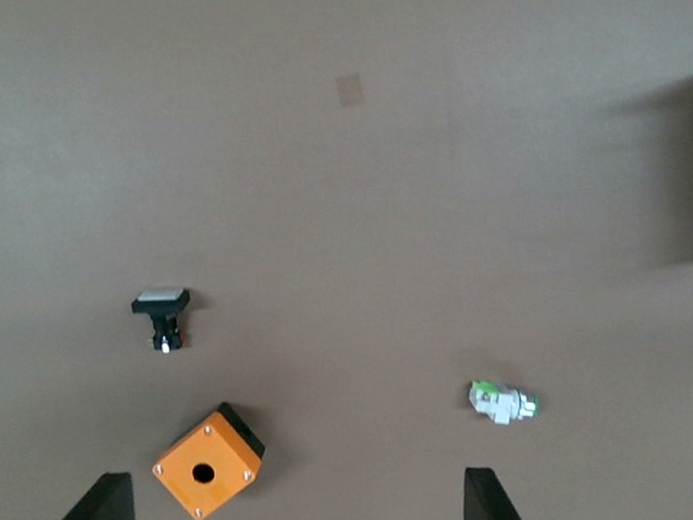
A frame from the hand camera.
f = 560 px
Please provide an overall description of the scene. Three small objects rest on a plain grey-brown surface: an orange and black box with a round hole, a black component with a flat, wide top, and a small pale grey component with green parts. Two dark gripper fingers are visible at the bottom edge, and a shadow falls along the right side.
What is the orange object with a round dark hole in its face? It is a box-shaped housing with a black base.
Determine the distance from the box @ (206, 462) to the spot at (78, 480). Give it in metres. Somewhere around 0.184m.
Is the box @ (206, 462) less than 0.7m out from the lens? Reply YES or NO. YES.
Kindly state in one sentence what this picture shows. The picture shows a few small mechanical or electrical-looking parts spread out on a plain surface in front of a dark two-fingered gripper.
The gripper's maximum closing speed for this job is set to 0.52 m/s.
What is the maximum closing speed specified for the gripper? 0.52 m/s
